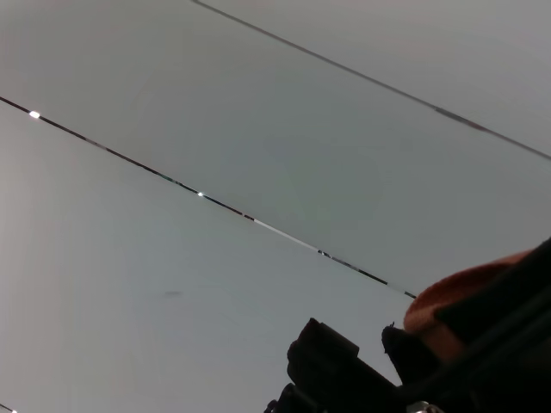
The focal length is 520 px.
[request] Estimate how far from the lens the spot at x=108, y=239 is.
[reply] About 806 millimeters.
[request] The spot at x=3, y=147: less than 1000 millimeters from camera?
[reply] Yes.
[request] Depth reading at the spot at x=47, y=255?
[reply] About 788 millimeters.
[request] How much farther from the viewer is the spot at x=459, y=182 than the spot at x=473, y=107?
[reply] About 88 millimeters.
